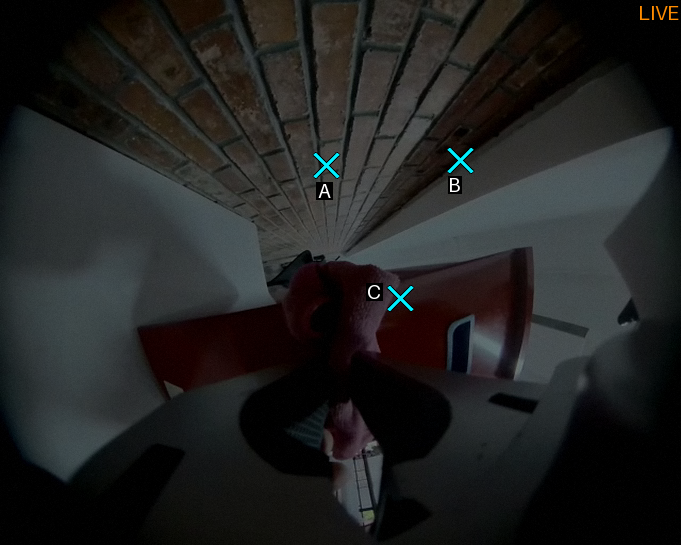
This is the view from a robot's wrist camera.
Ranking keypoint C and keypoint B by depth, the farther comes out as keypoint B.
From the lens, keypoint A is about 337 mm away.
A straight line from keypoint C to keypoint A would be 361 mm long.
